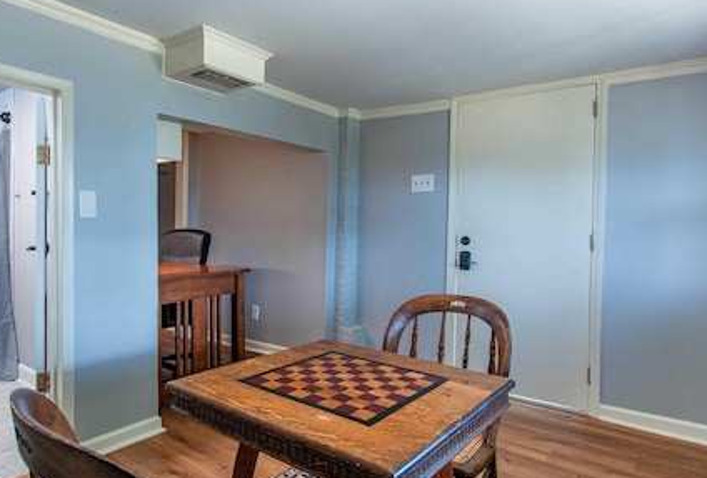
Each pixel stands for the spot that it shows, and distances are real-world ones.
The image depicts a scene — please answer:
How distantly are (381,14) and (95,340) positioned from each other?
6.70 feet

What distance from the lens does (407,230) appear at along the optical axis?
12.5 ft

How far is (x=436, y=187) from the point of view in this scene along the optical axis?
369cm

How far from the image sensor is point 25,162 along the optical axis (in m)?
3.09

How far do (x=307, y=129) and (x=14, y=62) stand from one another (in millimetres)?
2065

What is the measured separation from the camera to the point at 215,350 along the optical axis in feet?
10.9

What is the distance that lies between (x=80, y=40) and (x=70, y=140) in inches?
18.6

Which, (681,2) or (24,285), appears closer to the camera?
(681,2)

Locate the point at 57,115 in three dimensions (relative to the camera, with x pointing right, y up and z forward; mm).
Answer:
(-1361, 567, 2041)

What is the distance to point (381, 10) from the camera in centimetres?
215

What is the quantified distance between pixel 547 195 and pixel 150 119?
2.51m

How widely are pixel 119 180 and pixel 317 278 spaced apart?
2.00m

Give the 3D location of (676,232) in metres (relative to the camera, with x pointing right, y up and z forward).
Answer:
(1.80, 0.04, 2.97)

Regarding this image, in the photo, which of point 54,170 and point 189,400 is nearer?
point 189,400

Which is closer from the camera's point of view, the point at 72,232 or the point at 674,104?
the point at 72,232

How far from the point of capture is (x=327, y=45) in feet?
8.33

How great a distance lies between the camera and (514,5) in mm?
2152

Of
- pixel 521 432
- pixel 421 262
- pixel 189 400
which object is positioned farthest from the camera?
pixel 421 262

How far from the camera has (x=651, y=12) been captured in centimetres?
226

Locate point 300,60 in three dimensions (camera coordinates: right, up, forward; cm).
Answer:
(-32, 104, 277)

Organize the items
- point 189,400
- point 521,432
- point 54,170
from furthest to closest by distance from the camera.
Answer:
1. point 521,432
2. point 54,170
3. point 189,400

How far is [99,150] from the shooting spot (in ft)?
7.15

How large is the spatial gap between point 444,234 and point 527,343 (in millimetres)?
931
